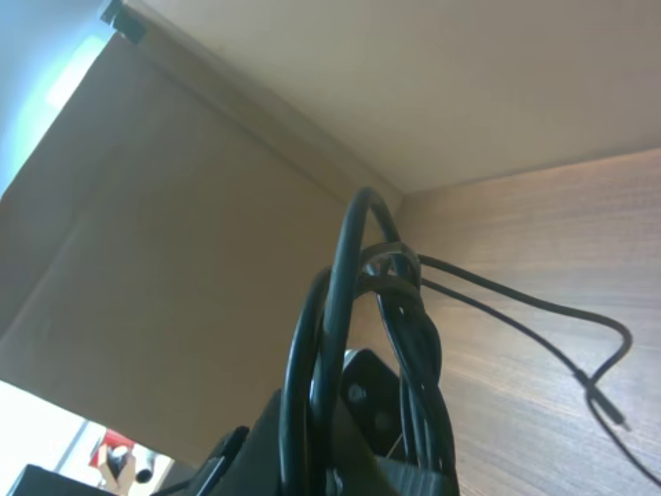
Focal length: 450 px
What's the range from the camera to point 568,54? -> 56.2 cm
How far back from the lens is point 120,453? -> 200.9 cm
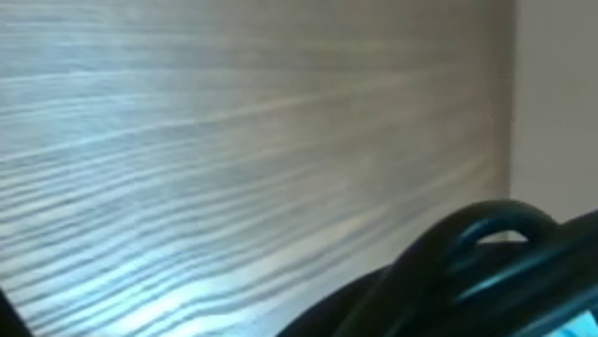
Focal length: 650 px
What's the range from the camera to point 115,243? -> 35.0 cm
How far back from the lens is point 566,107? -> 81.1 cm
